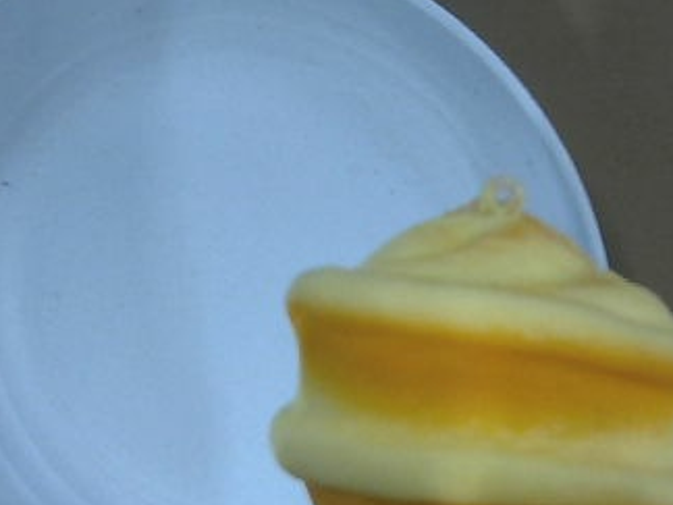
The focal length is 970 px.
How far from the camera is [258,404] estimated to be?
0.273 meters

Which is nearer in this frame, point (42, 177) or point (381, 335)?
point (381, 335)

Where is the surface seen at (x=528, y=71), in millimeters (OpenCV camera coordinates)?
(50, -47, 248)

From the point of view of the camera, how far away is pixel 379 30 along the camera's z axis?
0.240 metres

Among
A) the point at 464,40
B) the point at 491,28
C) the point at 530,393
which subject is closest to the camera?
the point at 530,393

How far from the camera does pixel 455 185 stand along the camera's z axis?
0.253m

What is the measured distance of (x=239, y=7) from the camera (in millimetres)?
248

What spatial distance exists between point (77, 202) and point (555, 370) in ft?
0.624

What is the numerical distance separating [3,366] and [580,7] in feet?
0.614

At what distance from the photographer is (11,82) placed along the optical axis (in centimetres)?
25.6

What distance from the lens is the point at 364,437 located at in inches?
4.51

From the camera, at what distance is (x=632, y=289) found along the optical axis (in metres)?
0.127

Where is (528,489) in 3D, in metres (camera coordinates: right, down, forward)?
(0.022, 0.027, 0.109)

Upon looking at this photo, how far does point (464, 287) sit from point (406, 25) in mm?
135

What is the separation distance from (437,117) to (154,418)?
0.117 metres

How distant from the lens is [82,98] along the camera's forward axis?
0.864ft

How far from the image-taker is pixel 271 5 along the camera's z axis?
245 mm

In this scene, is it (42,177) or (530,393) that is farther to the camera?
(42,177)

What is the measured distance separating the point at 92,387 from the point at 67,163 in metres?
0.064

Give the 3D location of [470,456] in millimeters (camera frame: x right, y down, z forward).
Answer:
(15, 23, 110)

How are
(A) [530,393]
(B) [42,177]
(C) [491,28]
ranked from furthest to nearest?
(B) [42,177], (C) [491,28], (A) [530,393]

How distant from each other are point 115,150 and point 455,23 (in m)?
0.101

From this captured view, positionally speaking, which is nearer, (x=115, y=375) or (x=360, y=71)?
(x=360, y=71)
